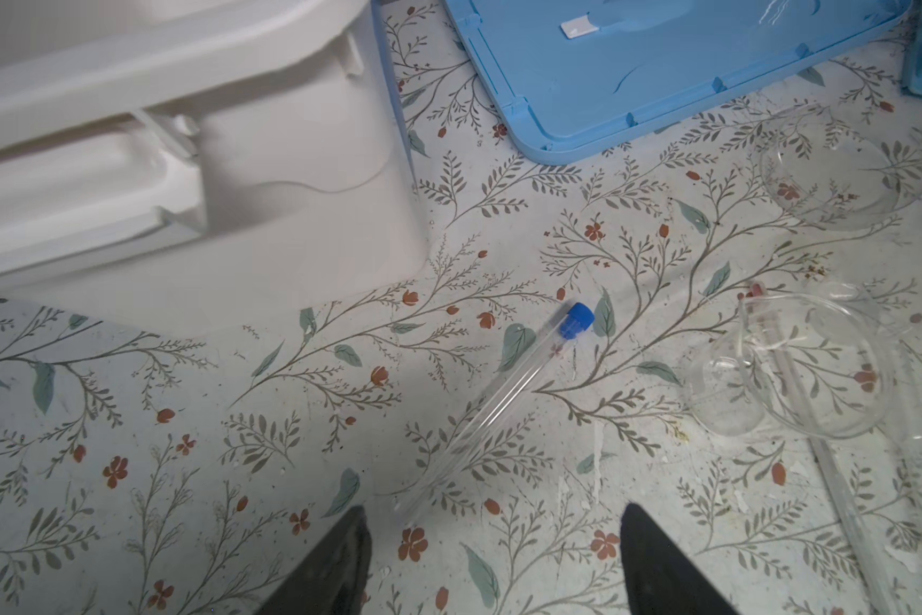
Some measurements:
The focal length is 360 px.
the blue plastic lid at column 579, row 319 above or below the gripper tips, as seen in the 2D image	Above
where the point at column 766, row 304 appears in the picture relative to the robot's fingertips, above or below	Above
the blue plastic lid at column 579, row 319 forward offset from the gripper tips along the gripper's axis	0.136 m
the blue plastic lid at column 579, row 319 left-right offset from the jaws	Right 0.056 m
